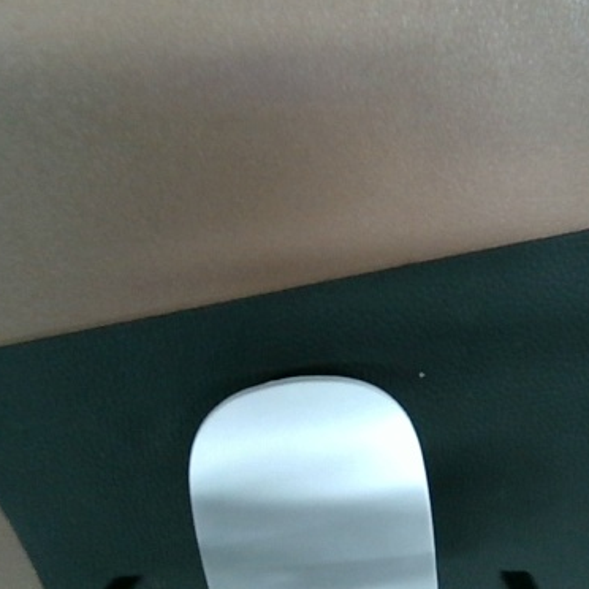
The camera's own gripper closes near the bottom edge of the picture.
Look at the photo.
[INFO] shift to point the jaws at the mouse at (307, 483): left 0 cm / up 3 cm
